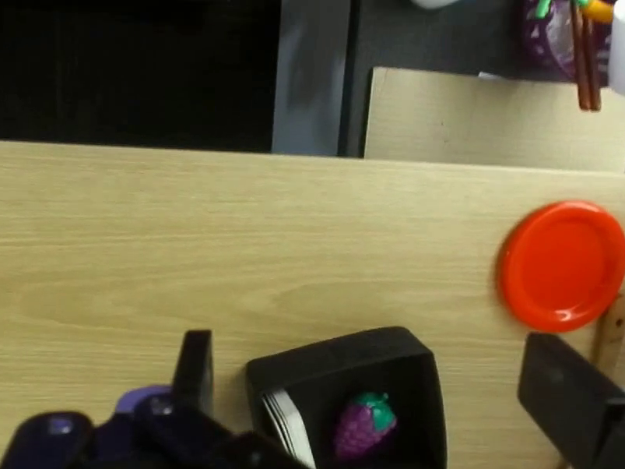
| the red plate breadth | 137 mm |
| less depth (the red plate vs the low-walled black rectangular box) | the low-walled black rectangular box |
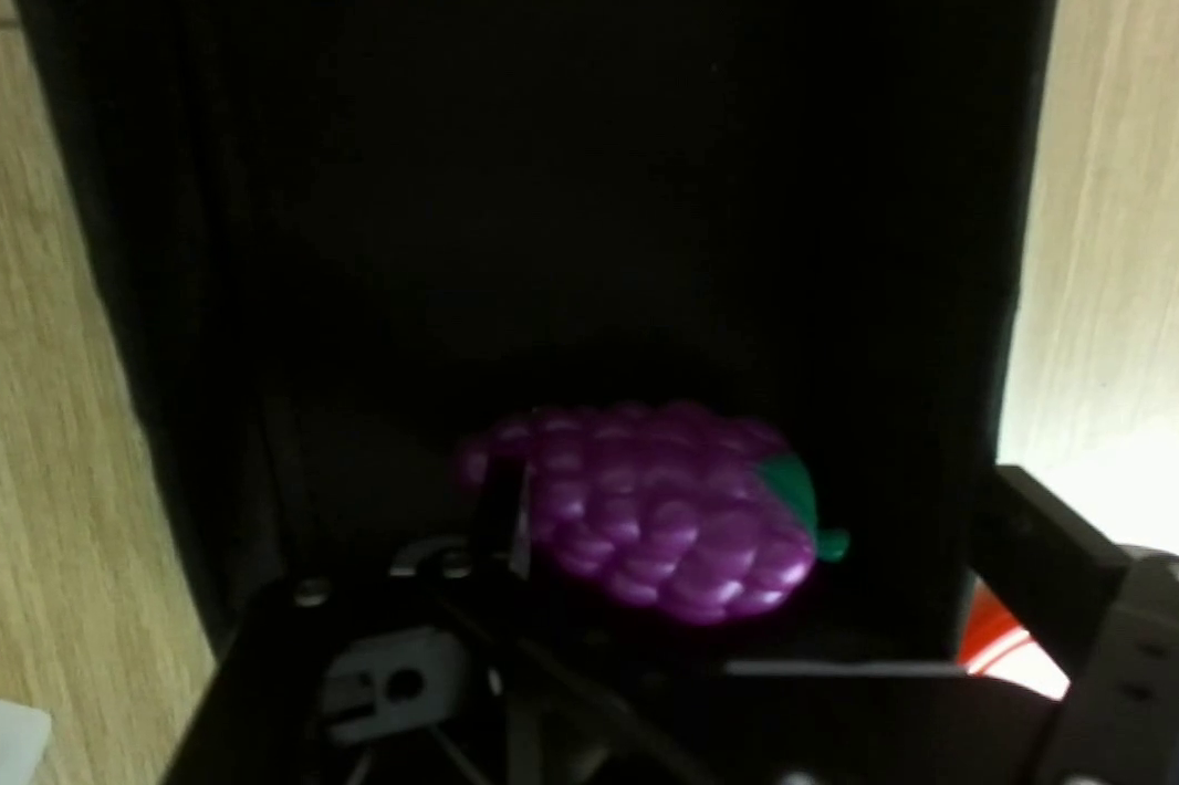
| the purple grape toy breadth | 45 mm |
